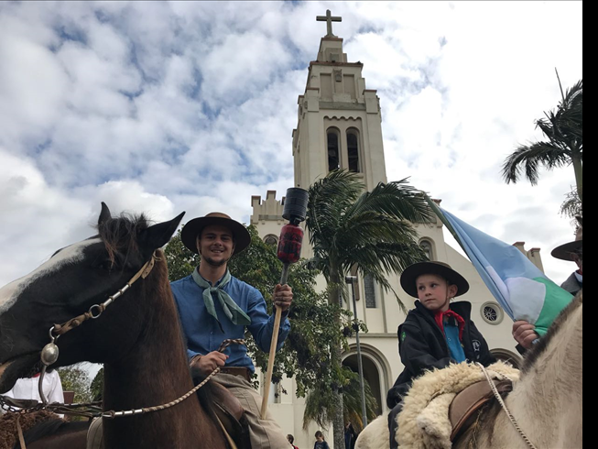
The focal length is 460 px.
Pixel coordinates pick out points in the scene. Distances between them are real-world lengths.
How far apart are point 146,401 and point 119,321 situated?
1.38ft

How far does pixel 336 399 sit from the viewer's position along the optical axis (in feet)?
36.1

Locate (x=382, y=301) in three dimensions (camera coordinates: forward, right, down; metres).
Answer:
(21.51, 3.85, 3.54)

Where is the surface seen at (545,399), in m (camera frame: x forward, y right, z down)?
(1.88, 0.98, 0.70)

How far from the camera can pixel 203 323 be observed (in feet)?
10.2

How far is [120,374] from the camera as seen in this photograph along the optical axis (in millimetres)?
2149

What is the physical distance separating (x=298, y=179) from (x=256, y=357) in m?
16.2

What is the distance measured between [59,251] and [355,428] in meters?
18.5

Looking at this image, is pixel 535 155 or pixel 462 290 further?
pixel 535 155

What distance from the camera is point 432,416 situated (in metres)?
2.30

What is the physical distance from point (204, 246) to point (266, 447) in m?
1.37

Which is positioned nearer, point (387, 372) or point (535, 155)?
point (535, 155)

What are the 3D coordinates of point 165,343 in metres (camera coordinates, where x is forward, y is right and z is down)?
(2.31, -0.67, 0.60)

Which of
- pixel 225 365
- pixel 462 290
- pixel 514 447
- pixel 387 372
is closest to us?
pixel 514 447

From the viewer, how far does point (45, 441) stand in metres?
3.00

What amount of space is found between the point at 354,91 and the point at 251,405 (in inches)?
1010

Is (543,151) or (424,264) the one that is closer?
(424,264)

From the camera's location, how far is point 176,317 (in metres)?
2.46

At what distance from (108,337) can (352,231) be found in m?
8.74

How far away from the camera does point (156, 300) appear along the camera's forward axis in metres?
2.29

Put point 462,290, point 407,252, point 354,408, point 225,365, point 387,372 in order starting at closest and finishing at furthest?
point 225,365
point 462,290
point 407,252
point 354,408
point 387,372

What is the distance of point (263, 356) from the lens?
427 inches

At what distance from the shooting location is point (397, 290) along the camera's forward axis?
70.5 ft
